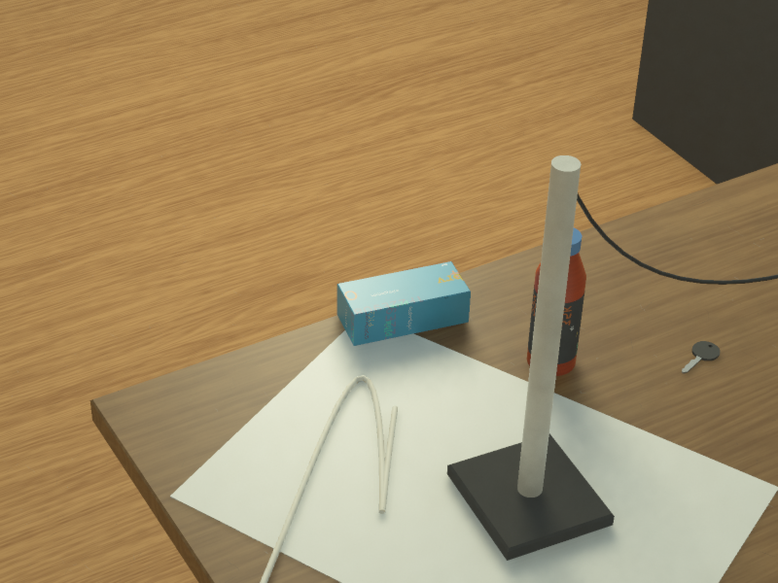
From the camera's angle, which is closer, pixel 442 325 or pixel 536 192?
pixel 442 325

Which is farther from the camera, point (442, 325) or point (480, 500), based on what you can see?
point (442, 325)

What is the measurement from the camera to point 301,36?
387.1cm

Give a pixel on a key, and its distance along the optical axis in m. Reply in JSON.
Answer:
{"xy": [702, 354], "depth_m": 1.606}

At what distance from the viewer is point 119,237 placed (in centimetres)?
322.1

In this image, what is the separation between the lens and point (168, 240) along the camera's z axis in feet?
10.56

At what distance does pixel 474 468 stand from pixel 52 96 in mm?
2398

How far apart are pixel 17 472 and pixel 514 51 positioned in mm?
1693

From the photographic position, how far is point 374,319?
1592 mm

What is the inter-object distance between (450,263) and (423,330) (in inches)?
3.01

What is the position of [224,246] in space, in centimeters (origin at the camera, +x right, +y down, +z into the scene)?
(-32.2, -8.8, 320.8)

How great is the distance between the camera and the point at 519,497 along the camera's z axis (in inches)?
56.12

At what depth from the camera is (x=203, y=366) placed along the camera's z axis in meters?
1.58

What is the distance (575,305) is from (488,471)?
0.615 feet

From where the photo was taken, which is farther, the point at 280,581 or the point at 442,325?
the point at 442,325

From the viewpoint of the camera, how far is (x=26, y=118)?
355.6cm

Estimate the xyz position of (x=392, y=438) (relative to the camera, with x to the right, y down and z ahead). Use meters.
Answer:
(0.003, 0.134, 1.495)

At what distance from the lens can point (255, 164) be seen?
3.44 meters
